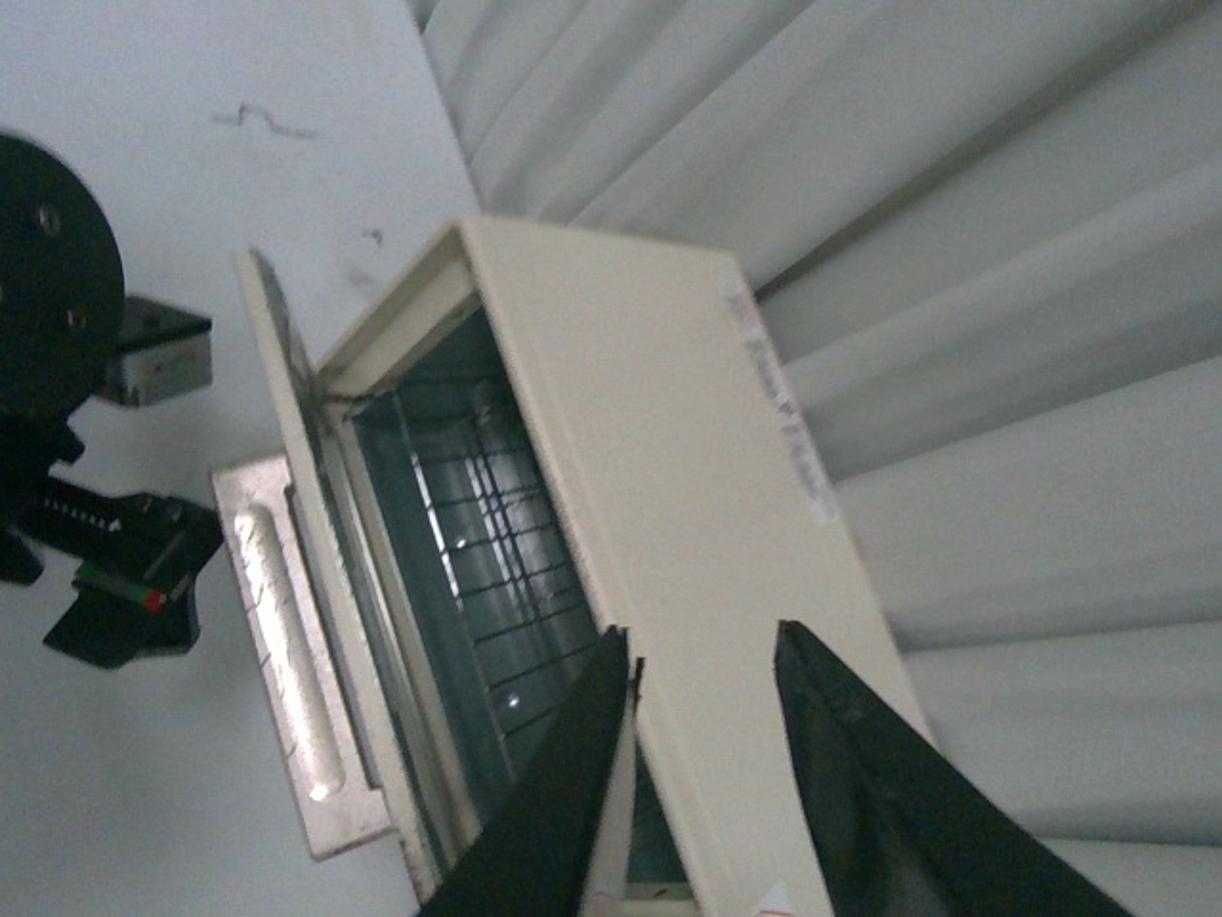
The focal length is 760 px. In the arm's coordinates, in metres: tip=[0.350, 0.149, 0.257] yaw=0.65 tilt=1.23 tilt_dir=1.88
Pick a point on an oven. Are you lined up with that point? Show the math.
Oven: pixel (652, 419)
Going straight down, the gripper lands at: (53, 840)
Error right in the picture ≈ 0.129 m
Error up in the picture ≈ 0.167 m
Picture right, in the arm's axes = (cos(yaw), sin(yaw)) = (cos(0.65), sin(0.65)) = (0.796, 0.605)
Picture up, in the arm's axes = (-sin(yaw), cos(yaw)) = (-0.605, 0.796)
Move = error right * picture right + error up * picture up = 0.129 * (0.796, 0.605) + 0.167 * (-0.605, 0.796) = (0.002, 0.211) m
Target = tip + move = (0.350, 0.149) + (0.002, 0.211) = (0.352, 0.360) m
Distance to move = sqrt(0.002^2 + 0.211^2) = 0.211 m
Lined up (within 0.02 m)? 0.211 >= 0.02, so no
